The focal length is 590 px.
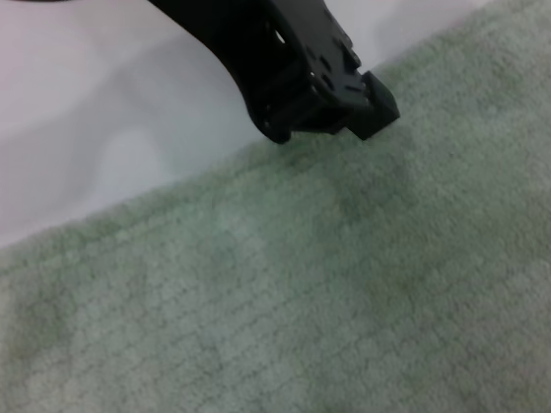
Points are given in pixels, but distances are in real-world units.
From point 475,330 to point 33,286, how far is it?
174 mm

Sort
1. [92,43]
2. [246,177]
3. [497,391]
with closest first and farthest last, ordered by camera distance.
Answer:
[497,391]
[246,177]
[92,43]

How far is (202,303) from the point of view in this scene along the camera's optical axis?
0.785 ft

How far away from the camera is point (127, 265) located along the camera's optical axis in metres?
0.25

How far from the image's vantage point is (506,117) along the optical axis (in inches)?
10.47

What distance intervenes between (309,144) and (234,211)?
47mm

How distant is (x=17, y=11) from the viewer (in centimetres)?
36.6

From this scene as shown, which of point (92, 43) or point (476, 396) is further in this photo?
point (92, 43)

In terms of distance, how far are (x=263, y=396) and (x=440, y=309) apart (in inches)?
2.88

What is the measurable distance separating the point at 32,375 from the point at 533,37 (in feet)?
0.87

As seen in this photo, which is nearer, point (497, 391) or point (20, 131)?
point (497, 391)

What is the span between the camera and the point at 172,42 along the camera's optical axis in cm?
33.1

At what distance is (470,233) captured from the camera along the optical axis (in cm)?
23.9

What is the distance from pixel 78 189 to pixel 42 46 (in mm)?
110

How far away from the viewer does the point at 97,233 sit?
25.6 centimetres

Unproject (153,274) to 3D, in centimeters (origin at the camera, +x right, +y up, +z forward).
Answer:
(-5.1, -2.8, 24.8)

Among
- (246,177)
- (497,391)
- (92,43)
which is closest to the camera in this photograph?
(497,391)

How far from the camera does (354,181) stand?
258 mm

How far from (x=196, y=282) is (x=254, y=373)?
4.5cm

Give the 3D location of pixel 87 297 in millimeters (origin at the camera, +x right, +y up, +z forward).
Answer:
(-76, -37, 245)

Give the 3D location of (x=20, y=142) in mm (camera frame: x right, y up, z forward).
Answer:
(-131, 33, 310)

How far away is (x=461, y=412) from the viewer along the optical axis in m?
0.21

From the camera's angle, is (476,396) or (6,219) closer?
(476,396)
